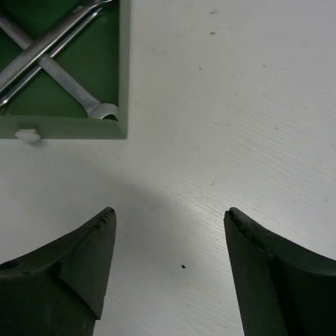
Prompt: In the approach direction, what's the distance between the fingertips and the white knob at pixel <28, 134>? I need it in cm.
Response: Moving straight along its axis, the tool tip reaches the level of the white knob at pixel <28, 134> after 11.4 cm.

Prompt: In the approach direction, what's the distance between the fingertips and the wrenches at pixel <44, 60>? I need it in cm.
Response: Moving straight along its axis, the tool tip reaches the level of the wrenches at pixel <44, 60> after 20.3 cm.

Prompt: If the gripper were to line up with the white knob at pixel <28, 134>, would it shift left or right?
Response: Relative to the gripper, the white knob at pixel <28, 134> is on the left.

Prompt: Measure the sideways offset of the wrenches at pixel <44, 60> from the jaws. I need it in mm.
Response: Measured left/right from the fingertips, the wrenches at pixel <44, 60> sits 135 mm to the left.

